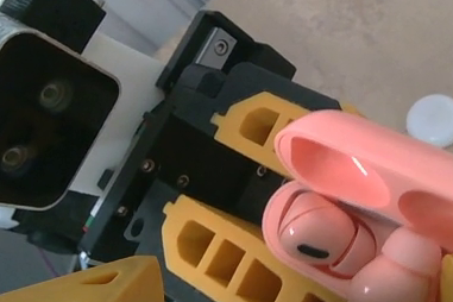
Question: Which direction of camera yaw, right or left, would take the pink charging case at pixel [379, 202] farther from the middle of the image?
Answer: Left.

Question: If the photo were mistakenly rotated 180 degrees and then flipped left-to-right, which side of centre would the coral earbud at pixel [319, 234] be on, right or left?
Answer: Right.

